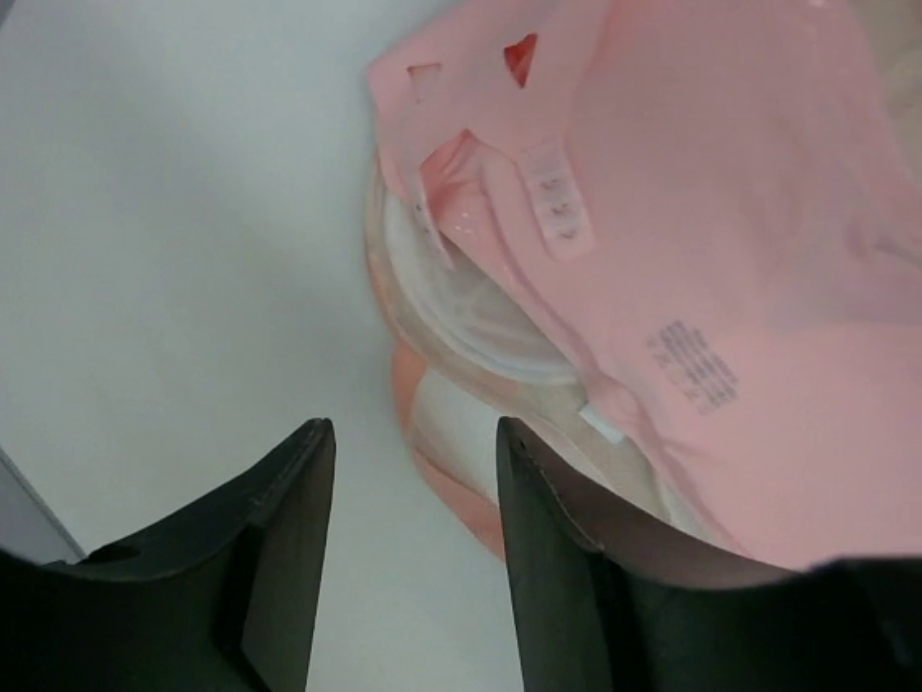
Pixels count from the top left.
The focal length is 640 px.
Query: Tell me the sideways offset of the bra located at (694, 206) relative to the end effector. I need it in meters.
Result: Something like 0.115 m right.
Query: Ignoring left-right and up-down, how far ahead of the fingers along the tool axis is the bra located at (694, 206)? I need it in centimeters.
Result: It's 13.3 cm.
